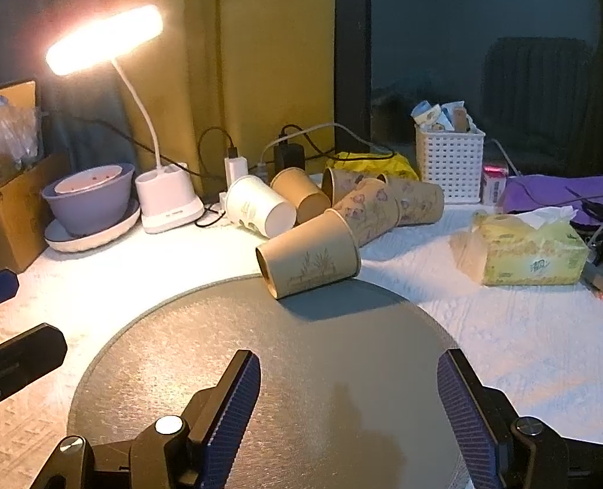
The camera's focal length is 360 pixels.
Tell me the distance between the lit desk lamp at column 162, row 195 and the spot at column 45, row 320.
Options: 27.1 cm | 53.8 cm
27.1 cm

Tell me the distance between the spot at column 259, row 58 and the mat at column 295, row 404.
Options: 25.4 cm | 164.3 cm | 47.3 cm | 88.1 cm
47.3 cm

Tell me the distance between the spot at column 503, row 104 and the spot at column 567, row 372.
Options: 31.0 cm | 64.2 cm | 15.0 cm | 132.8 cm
64.2 cm

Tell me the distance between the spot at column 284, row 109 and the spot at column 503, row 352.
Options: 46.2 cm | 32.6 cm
46.2 cm

